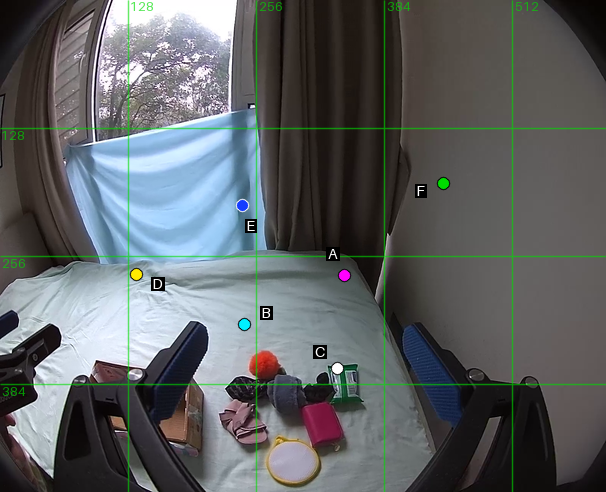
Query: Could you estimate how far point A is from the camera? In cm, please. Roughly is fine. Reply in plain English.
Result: In this image, the depth of point A is roughly 84 cm.
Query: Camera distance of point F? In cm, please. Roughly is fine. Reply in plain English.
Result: The distance from the camera to point F is 58 cm.
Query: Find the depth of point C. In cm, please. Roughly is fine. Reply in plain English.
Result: From the lens, point C is about 53 cm away.
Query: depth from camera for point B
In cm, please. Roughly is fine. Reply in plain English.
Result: Point B lies at roughly 68 cm from the camera.
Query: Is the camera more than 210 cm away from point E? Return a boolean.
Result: False
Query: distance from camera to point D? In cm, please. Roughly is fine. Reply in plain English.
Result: The z-distance from the camera to point D is 85 cm.
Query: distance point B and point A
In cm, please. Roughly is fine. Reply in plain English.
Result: Point B and point A sit about 39 cm from each other.
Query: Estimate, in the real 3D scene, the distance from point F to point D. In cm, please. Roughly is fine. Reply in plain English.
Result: Going straight from point F to point D covers 123 cm.
